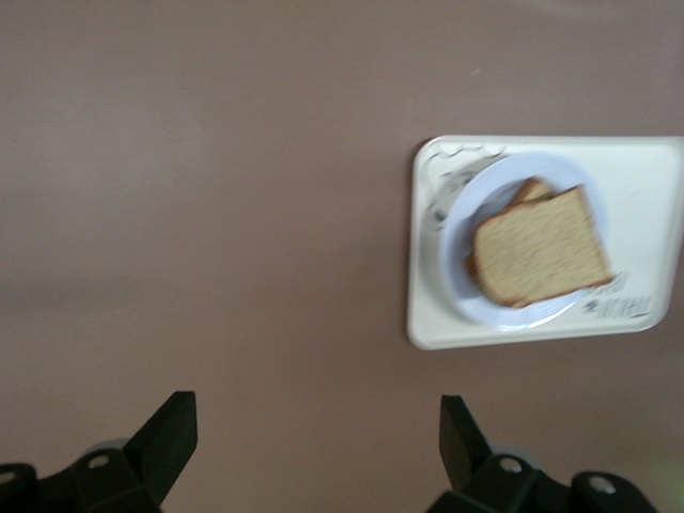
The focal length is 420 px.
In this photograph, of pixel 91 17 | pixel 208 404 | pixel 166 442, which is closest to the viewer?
pixel 166 442

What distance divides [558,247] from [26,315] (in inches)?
23.58

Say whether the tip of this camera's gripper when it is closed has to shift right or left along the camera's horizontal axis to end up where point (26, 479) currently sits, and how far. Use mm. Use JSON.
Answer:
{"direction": "left", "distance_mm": 65}

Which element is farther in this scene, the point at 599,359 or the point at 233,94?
the point at 599,359

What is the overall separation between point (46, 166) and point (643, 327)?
0.792 meters

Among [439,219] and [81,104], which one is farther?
[439,219]

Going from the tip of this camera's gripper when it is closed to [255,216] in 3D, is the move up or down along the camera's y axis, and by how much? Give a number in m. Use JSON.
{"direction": "up", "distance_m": 0.114}

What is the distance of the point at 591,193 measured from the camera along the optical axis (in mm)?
538

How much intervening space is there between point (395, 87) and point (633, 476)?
710 millimetres

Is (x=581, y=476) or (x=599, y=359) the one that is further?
(x=599, y=359)

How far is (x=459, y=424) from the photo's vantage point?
126 mm

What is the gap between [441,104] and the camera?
481 mm

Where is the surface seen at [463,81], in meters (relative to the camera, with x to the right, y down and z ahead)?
(0.137, -0.208, 0.479)

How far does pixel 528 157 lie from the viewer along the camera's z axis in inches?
20.15

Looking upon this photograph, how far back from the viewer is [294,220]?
48.4 cm

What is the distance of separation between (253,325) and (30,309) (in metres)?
0.246

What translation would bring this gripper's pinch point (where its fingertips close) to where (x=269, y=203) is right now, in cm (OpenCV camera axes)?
(-7.6, -12.8, 31.1)

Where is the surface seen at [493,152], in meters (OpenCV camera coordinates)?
(0.180, -0.133, 0.504)

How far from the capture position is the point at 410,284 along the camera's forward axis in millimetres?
526

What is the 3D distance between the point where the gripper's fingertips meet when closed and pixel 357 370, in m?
0.388

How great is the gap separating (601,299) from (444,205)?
10.87 inches

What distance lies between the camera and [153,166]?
44.5 cm

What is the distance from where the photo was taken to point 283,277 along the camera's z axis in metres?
0.498

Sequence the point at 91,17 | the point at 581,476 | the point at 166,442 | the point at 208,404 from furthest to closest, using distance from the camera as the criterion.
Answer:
the point at 208,404 → the point at 91,17 → the point at 166,442 → the point at 581,476

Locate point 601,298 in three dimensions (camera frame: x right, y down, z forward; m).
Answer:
(0.359, 0.053, 0.577)

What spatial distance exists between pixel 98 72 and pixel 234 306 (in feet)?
0.931

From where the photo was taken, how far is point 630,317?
0.592m
